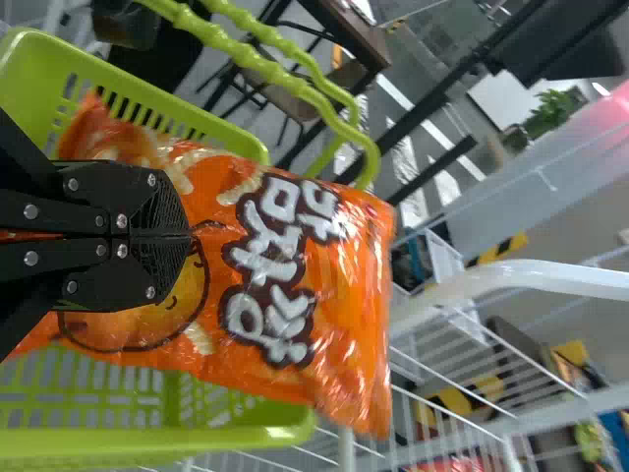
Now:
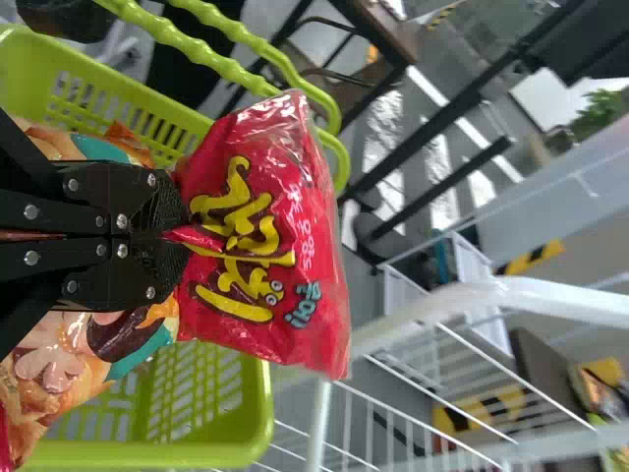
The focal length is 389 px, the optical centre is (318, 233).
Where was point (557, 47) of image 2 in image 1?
[515, 51]
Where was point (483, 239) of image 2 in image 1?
[453, 235]
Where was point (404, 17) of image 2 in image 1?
[374, 22]
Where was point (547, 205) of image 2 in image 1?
[512, 199]
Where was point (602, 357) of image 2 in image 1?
[570, 340]
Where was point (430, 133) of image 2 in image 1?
[399, 134]
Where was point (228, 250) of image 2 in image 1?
moved
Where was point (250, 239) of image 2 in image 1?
moved
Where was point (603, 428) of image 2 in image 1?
[592, 395]
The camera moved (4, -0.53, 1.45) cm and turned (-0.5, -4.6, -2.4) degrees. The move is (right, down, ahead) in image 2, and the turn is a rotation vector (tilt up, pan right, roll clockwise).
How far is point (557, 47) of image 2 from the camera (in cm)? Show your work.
Match in image 1: (515, 51)
Lens distortion: small
Without the rotation = (515, 51) rotated by (0.5, 4.6, 2.4) degrees = (565, 48)
Parallax in x = 565 - 557 = 8 px, too small to triangulate
Depth by eye ≈ 148.5 cm
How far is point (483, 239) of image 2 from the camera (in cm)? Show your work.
Match in image 1: (453, 235)
Lens distortion: small
Without the rotation = (453, 235) rotated by (0.5, 4.6, 2.4) degrees = (489, 238)
Parallax in x = 489 - 483 = 6 px, too small to triangulate
Depth by eye ≈ 215.1 cm
